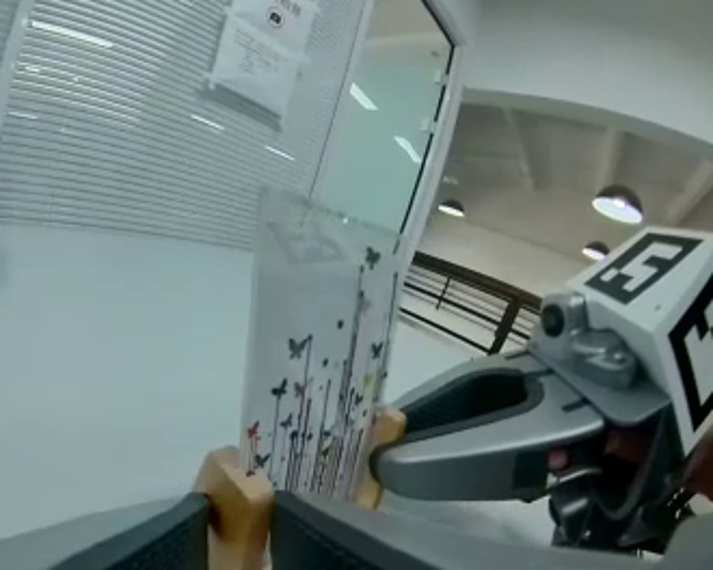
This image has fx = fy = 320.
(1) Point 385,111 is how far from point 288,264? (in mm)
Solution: 1712 mm
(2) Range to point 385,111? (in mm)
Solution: 1587 mm
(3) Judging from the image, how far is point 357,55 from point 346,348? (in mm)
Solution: 1499 mm
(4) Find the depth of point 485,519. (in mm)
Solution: 219 mm
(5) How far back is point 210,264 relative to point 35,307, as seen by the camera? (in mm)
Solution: 471 mm
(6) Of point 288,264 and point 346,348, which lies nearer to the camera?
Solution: Point 288,264
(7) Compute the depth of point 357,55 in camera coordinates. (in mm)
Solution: 1269 mm
